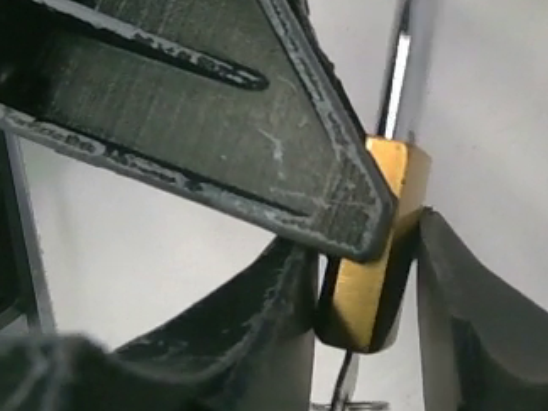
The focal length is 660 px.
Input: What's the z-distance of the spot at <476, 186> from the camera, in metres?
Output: Depth: 0.296 metres.
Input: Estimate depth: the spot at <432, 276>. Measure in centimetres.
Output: Approximately 10.6 centimetres.
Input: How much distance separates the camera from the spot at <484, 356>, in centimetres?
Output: 6.9 centimetres or so.
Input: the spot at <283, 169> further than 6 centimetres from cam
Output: Yes.
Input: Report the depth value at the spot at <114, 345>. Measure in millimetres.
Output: 357 millimetres or so.
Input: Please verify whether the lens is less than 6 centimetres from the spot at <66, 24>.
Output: No.
